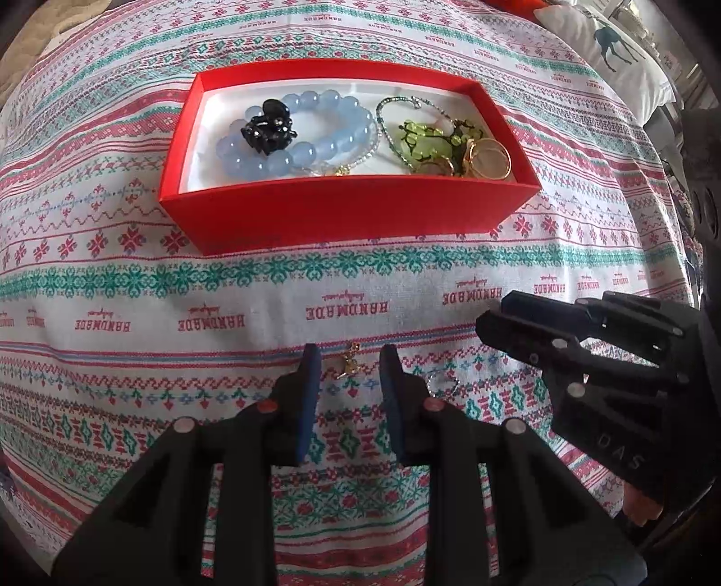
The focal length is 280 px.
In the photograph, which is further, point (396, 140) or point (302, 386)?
point (396, 140)

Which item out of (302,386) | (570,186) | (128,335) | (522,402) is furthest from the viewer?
(570,186)

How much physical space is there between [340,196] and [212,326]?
0.085m

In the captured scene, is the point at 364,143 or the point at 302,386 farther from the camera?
the point at 364,143

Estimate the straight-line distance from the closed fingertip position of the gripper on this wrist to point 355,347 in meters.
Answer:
0.006

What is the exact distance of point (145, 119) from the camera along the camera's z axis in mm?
138

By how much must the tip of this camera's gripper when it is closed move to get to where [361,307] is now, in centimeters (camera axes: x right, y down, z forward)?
(0.7, -2.3, 0.5)

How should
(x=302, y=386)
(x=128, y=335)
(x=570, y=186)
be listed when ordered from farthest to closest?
(x=570, y=186) > (x=128, y=335) > (x=302, y=386)

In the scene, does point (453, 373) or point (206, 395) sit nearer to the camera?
point (206, 395)

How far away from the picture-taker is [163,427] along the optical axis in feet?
0.330

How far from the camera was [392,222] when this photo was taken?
0.132m

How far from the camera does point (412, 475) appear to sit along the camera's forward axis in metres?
0.112

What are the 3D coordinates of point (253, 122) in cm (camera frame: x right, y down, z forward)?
(-4.4, -7.4, 10.6)

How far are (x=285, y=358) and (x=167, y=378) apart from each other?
6.2 centimetres

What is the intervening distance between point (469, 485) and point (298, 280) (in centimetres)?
11.1

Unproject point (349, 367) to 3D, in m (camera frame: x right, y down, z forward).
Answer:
(0.000, 0.040, 0.130)

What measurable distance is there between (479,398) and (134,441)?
0.621 ft

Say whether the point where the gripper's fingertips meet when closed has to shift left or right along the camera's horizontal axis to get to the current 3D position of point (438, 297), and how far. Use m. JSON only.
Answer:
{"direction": "right", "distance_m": 0.048}

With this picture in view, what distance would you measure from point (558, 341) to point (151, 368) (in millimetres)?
185

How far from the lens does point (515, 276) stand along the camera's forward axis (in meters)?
0.152

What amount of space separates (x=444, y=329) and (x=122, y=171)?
21.8 cm

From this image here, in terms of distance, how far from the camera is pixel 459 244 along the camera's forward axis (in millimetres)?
154

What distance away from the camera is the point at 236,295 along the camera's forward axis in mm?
126

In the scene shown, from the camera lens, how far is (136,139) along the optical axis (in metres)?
0.134

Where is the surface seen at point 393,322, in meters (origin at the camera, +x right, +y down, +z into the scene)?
(0.023, 0.019, 0.138)

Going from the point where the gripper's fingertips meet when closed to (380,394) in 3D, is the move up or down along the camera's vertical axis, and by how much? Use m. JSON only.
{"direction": "down", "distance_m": 0.019}

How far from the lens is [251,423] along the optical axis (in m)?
0.068
